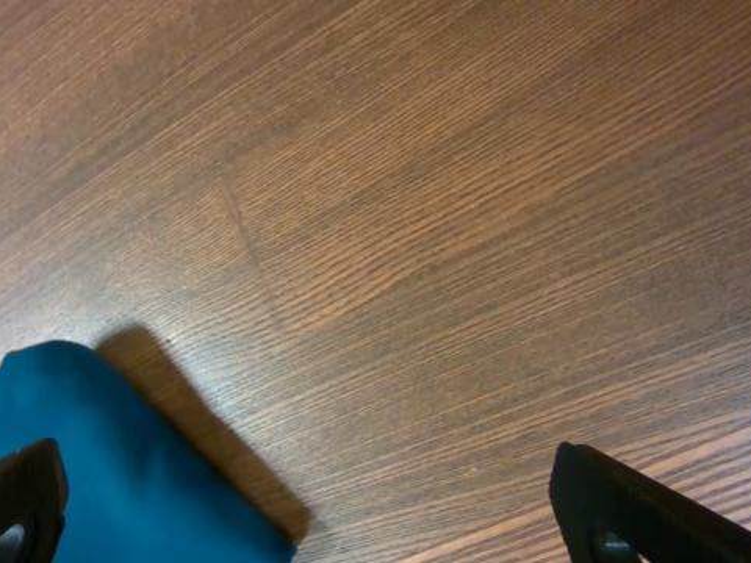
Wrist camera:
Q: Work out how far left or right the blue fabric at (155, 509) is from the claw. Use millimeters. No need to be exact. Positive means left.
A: 82
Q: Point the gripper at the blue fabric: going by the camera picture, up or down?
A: down
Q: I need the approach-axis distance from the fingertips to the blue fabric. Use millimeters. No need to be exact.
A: 109
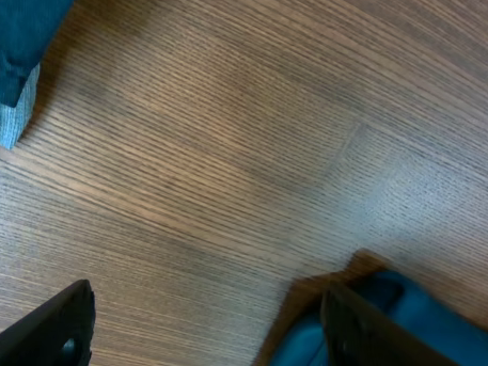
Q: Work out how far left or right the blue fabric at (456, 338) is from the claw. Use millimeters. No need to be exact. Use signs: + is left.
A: -169
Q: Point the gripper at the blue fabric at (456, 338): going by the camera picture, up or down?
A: down
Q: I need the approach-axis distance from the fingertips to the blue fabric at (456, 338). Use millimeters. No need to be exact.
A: 92
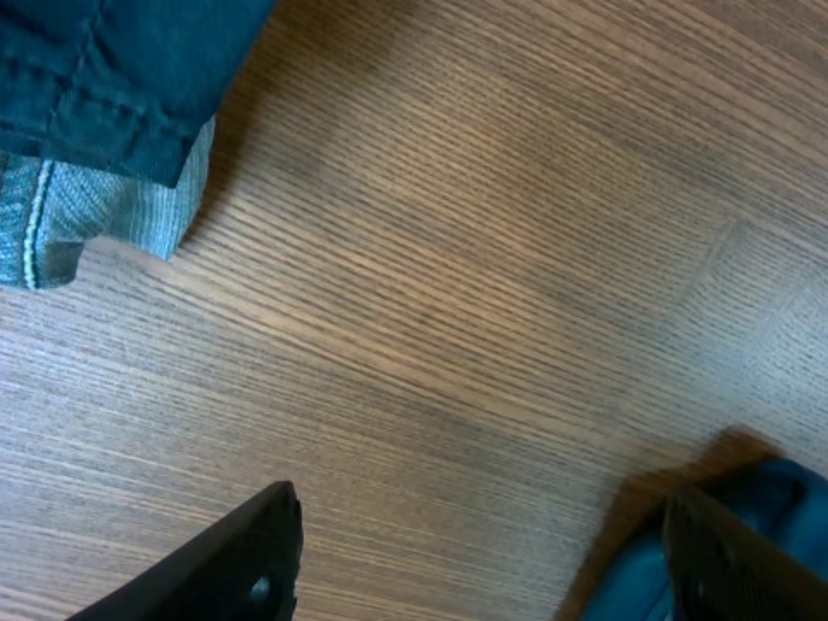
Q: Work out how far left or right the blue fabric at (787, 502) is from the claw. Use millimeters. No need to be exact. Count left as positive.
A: -115
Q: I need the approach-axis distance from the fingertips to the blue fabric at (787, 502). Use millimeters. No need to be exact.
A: 88
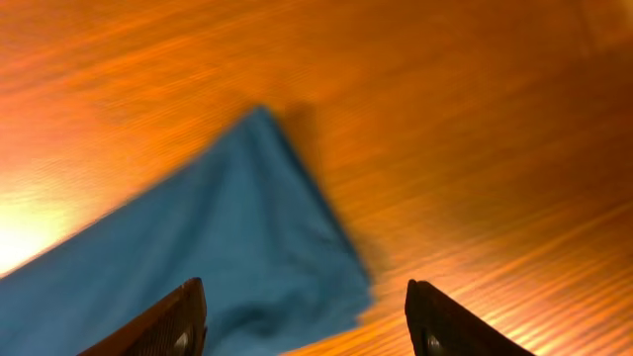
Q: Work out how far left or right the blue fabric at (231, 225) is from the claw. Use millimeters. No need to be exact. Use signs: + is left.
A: 60
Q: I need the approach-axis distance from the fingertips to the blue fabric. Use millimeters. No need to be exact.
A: 126
